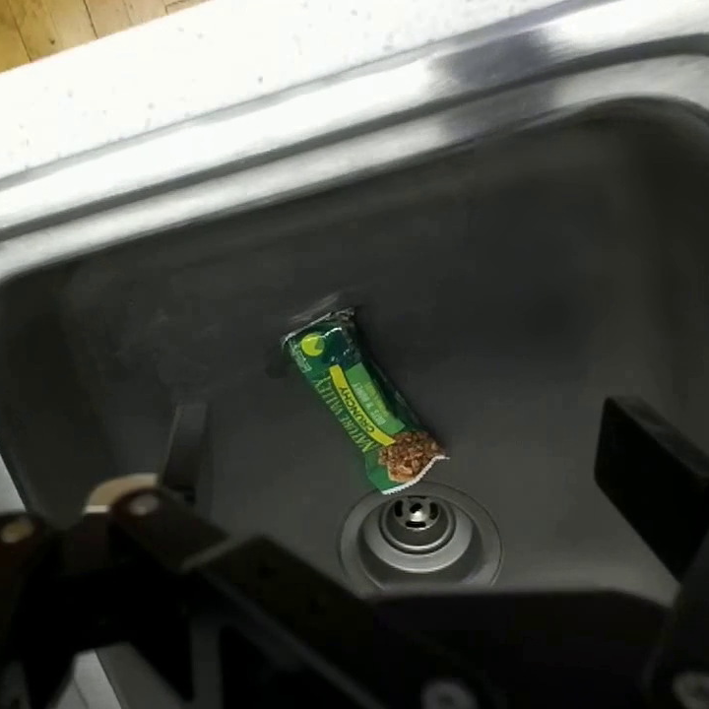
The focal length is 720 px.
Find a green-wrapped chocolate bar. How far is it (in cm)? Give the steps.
Location: (401, 449)
Endpoints: (337, 418), (389, 384)
Span in pixels = √((389 − 337)² + (418 − 384)²) = 62 px
Actual span ≈ 3.8 cm
Depth = focal length × actual span ÷ span in pixels = 720 × 3.8 ÷ 62 = 44.1 cm
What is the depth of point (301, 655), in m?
0.077
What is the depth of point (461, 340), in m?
0.446
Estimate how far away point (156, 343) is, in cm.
47.1
